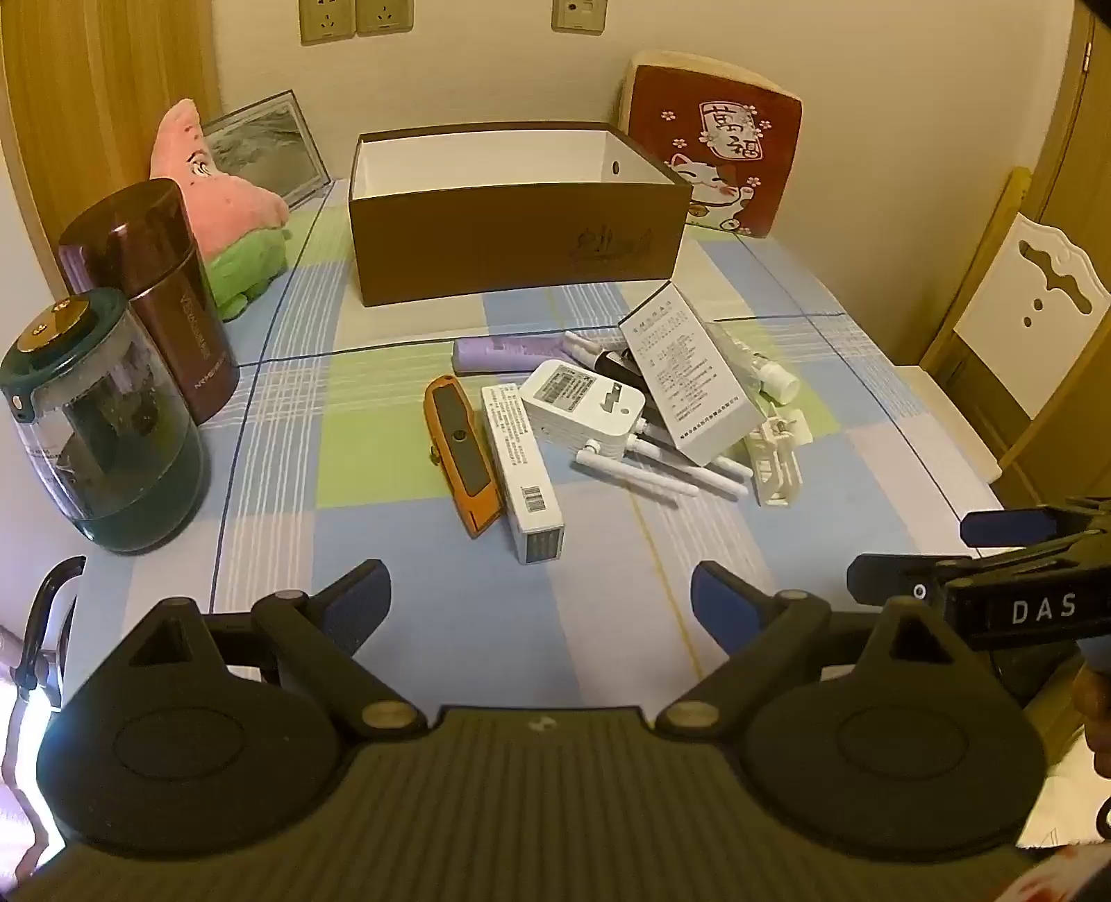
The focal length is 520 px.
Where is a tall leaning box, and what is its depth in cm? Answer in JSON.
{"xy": [685, 379], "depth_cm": 35.0}
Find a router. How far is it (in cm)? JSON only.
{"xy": [584, 403], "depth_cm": 37.1}
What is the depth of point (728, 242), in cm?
64.8
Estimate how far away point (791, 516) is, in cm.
35.2
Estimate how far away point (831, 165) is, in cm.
88.1
